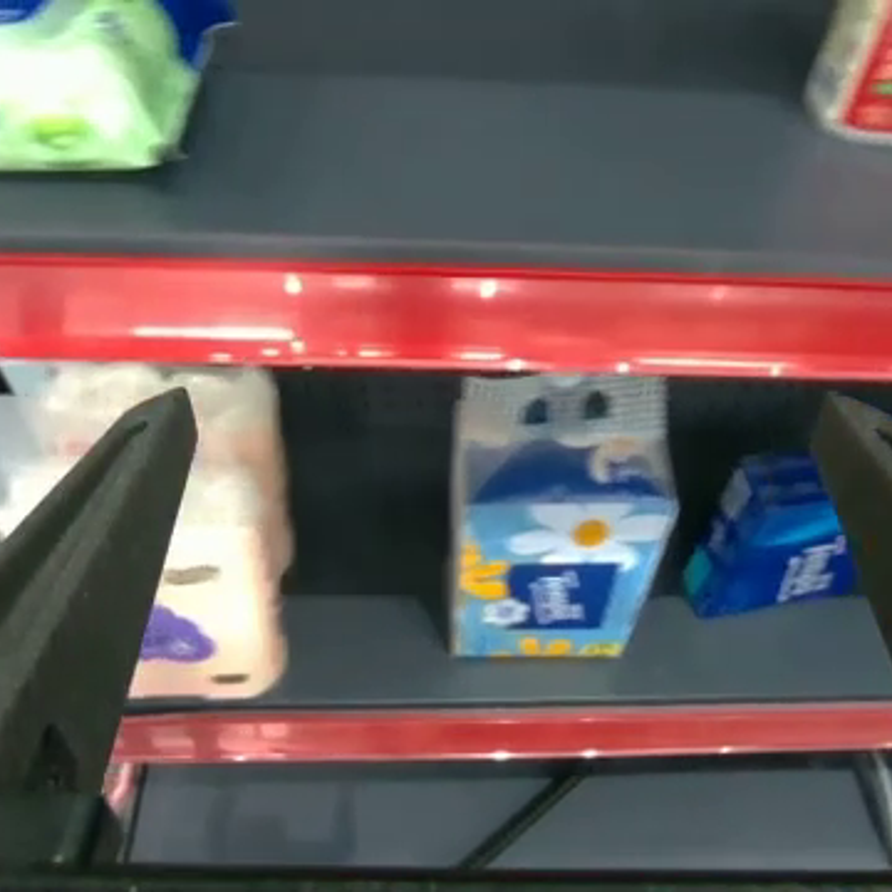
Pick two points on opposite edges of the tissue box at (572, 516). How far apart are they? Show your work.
Real size ~ 13.5 cm
Edge pixels: (454, 516), (672, 516)
Size in the image = 672 - 454 = 218 px
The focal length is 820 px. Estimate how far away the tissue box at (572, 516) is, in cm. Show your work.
Distance from the camera = focal length * real size / size in the image = 820 * 13.5 / 218 = 50.8 cm
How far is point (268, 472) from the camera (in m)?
0.563
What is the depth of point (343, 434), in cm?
77.6
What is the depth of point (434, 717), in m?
0.607
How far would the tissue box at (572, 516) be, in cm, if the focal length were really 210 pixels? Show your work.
Distance from the camera = focal length * real size / size in the image = 210 * 13.5 / 218 = 13.0 cm
